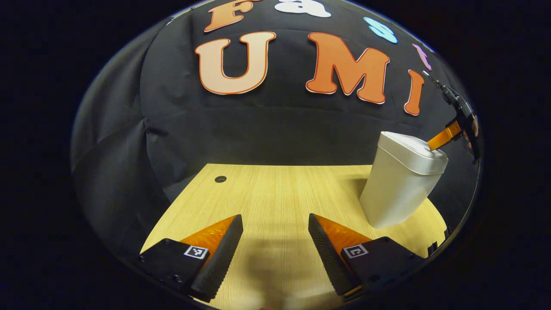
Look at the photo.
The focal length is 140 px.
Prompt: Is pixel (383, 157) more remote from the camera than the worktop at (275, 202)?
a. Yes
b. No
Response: b

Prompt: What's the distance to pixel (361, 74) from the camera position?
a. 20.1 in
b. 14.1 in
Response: b

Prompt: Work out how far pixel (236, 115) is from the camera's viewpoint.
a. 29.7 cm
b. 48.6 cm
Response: b

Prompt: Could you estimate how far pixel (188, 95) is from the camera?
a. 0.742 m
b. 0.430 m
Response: b

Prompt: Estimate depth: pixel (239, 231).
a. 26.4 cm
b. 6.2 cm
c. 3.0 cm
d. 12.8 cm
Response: d

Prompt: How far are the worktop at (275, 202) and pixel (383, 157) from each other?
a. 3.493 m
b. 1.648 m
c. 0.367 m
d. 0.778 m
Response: c

